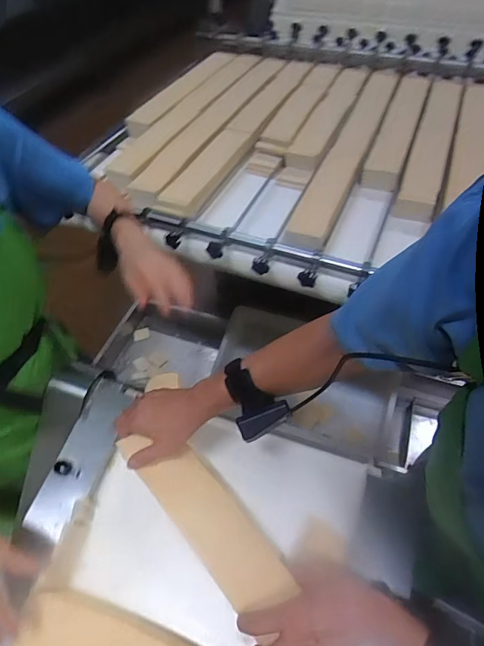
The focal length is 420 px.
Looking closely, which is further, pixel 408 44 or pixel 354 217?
pixel 408 44

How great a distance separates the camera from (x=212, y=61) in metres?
1.389

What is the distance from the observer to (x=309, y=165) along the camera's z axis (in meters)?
1.043

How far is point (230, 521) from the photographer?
1.821 feet

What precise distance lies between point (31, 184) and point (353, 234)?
63.0 centimetres

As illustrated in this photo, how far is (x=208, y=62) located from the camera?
4.508ft

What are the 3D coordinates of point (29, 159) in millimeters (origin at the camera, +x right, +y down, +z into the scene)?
(-317, -243, 626)

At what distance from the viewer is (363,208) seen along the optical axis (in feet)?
3.165

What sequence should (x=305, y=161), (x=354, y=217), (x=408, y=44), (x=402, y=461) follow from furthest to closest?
(x=402, y=461)
(x=408, y=44)
(x=305, y=161)
(x=354, y=217)

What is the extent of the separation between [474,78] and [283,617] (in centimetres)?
159.7

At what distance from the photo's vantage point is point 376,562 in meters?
0.563

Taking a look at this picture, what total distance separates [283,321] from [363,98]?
80.0 centimetres

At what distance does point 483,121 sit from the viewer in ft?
3.459

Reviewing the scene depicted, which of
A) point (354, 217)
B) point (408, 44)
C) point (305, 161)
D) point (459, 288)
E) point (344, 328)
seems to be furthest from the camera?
point (408, 44)

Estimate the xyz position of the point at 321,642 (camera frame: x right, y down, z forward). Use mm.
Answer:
(82, 330, 435)

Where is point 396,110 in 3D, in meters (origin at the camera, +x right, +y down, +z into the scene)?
(0.424, -0.583, 1.156)

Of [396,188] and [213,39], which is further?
[213,39]

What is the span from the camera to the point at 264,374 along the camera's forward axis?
52.4cm

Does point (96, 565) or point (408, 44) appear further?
point (408, 44)

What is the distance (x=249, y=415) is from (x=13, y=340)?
0.360m

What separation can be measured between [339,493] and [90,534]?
0.363 m

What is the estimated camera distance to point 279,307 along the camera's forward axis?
1723 millimetres

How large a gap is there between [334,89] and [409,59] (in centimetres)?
26.6
